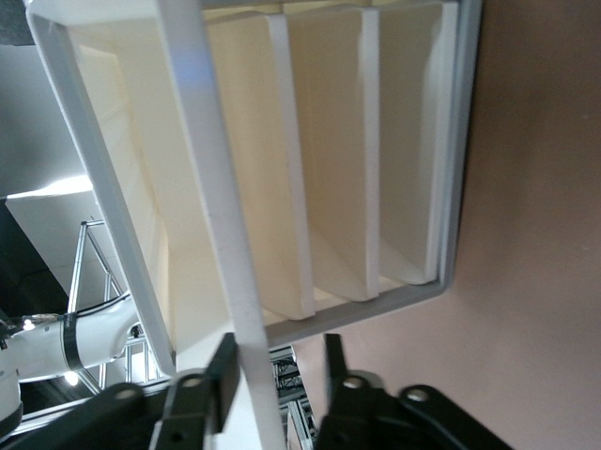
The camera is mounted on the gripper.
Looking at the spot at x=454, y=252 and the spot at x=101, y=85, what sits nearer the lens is the spot at x=101, y=85.
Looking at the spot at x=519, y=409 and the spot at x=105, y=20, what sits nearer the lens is the spot at x=105, y=20.
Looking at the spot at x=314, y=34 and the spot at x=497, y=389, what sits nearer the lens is the spot at x=314, y=34.
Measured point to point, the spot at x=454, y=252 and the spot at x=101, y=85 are 13.2 inches apart.
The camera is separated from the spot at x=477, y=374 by 14.3 inches.
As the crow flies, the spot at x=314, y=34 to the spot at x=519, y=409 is 14.1 inches.
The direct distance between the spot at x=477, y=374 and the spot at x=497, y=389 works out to 1.0 inches.
